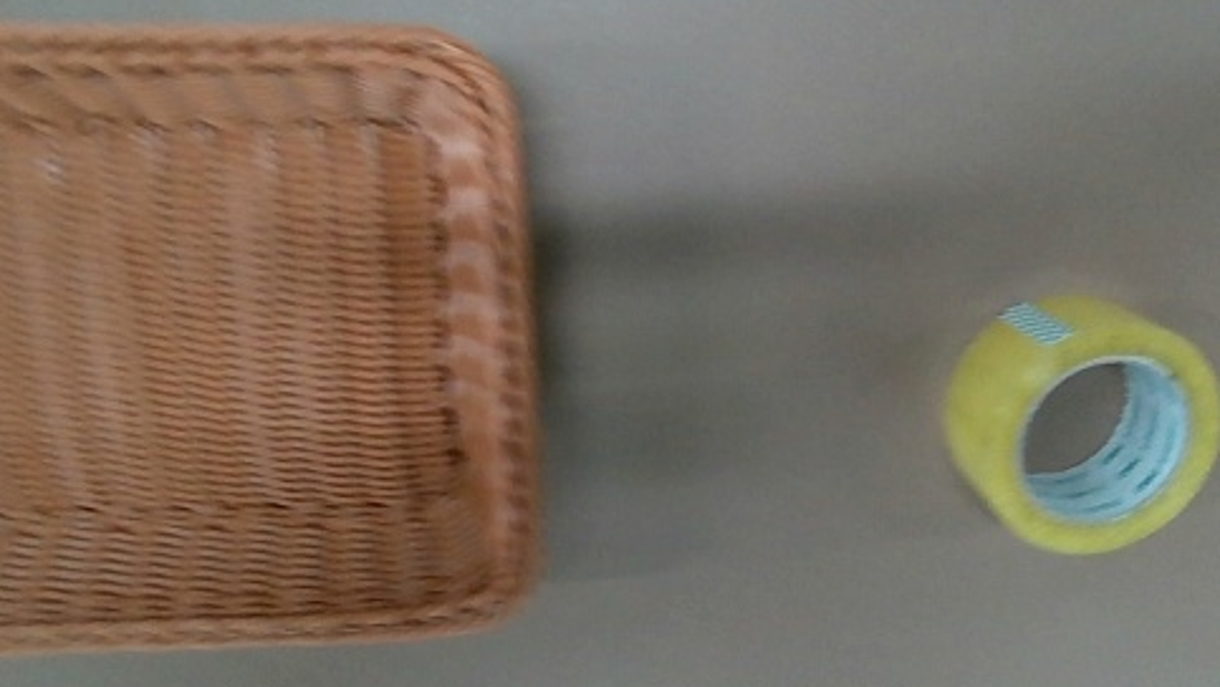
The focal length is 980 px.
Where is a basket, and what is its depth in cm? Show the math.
Position in the image: (147, 337)
Endpoints: (180, 29), (180, 642)
Size in pixels = 642 - 29 = 613 px
Physical size ~ 24.2 cm
Depth = focal length * physical size / size in pixels = 980 * 24.2 / 613 = 38.7 cm
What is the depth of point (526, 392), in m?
0.385
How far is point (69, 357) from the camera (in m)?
0.421
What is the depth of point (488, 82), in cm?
34.8
